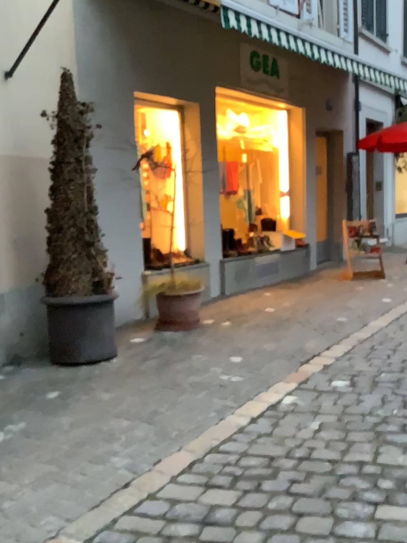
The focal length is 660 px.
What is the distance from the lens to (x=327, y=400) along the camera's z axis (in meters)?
4.03

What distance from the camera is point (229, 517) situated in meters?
2.72

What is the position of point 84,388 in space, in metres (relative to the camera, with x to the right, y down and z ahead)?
(-0.79, 0.78, 4.41)

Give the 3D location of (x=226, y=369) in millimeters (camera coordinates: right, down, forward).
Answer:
(164, 707, 4727)

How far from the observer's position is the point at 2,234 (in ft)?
16.5

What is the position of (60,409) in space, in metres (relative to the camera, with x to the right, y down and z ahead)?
(-0.87, 0.84, 4.02)

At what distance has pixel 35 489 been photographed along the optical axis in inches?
119

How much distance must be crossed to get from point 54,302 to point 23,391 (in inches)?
31.3

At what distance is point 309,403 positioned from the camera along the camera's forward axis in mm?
4006

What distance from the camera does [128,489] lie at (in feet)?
9.91

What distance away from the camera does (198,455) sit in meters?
3.36

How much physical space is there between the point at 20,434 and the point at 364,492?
6.28ft

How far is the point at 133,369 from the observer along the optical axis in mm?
4761

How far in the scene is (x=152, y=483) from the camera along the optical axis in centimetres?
307
